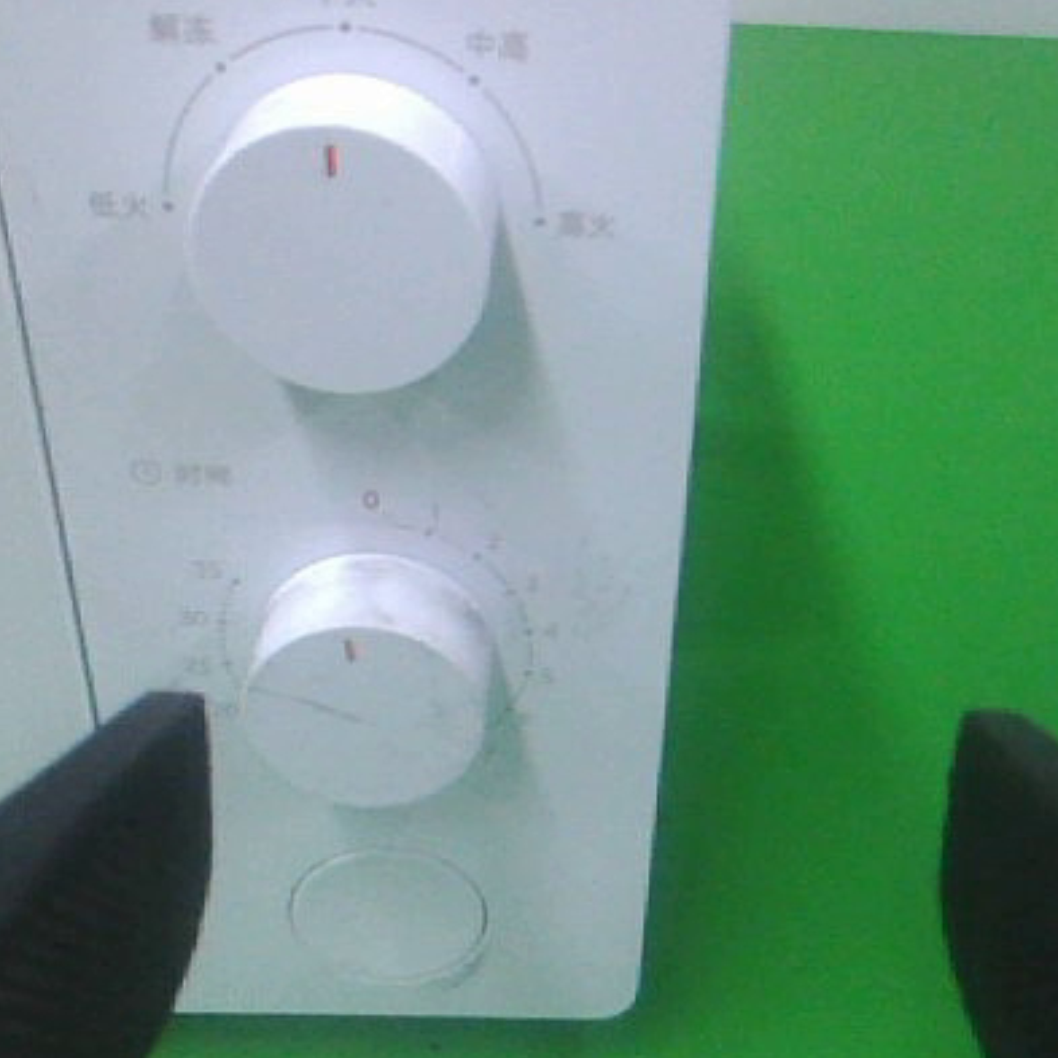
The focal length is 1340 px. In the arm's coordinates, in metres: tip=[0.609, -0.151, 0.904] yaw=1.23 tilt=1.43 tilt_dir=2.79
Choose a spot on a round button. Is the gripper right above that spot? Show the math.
Round button: at (386, 916)
Where the gripper would land: below the picture
Error right in the picture ≈ -0.027 m
Error up in the picture ≈ 0.077 m
Picture right, in the arm's axes = (cos(yaw), sin(yaw)) = (cos(1.23), sin(1.23)) = (0.334, 0.942)
Picture up, in the arm's axes = (-sin(yaw), cos(yaw)) = (-0.942, 0.334)
Move = error right × picture right + error up × picture up = -0.027 × (0.334, 0.942) + 0.077 × (-0.942, 0.334) = (-0.082, 0.000) m
New position = tip + move = (0.609, -0.151) + (-0.082, 0.000) = (0.527, -0.151) m
Distance to move = √((-0.082)² + 0.000²) = 0.082 m
Lined up (within 0.02 m)? 0.082 ≥ 0.02, so no
